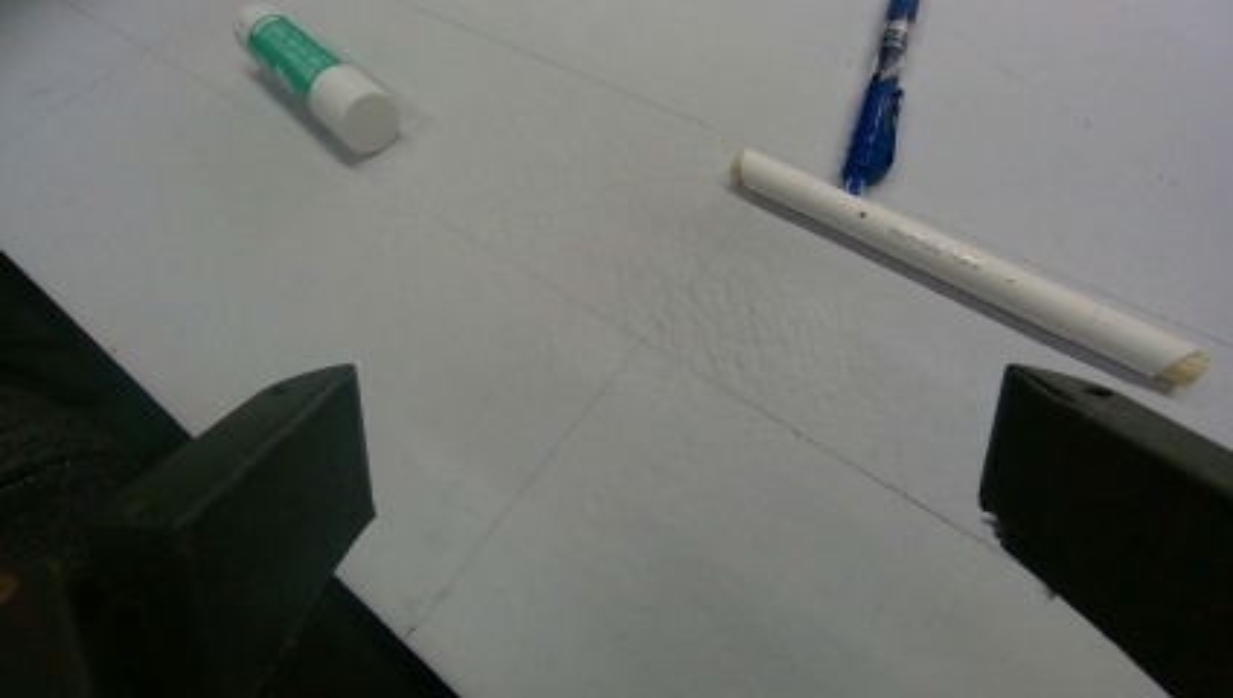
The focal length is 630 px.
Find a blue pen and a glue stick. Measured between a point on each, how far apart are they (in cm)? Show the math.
Blue pen: pixel (879, 94), depth ~ 23.5 cm
Glue stick: pixel (318, 77), depth ~ 24.7 cm
Gap across the image ~ 21.5 cm
Depth gap = 24.7 - 23.5 = 1.2 cm
Total distance = sqrt(gap across the image**2 + depth gap**2) = sqrt(21.5**2 + 1.2**2) = 21.5 cm
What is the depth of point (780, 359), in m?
0.196
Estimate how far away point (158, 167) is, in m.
0.268
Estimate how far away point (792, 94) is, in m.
0.251
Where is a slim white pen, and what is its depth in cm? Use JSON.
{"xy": [966, 269], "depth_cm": 19.8}
